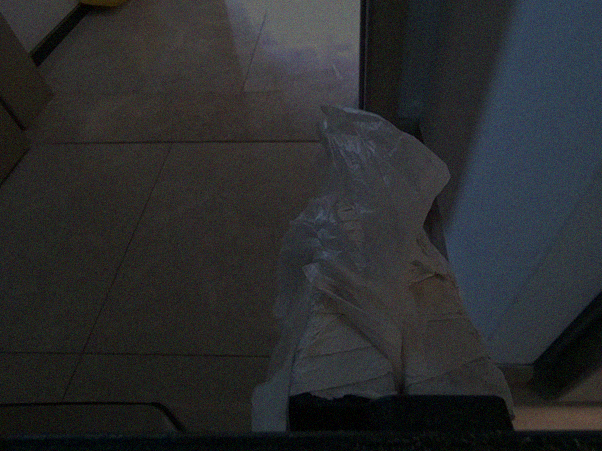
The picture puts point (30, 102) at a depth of 1.28 metres.
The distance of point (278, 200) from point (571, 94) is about 0.72 metres.
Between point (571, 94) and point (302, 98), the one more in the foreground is point (571, 94).
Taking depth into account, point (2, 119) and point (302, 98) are 0.81 metres apart.
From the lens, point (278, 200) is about 1.00 metres away.
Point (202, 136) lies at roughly 1.19 metres from the camera.
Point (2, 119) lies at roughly 1.13 metres from the camera.
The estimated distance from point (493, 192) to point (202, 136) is 0.87 metres.
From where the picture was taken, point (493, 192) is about 0.54 metres away.
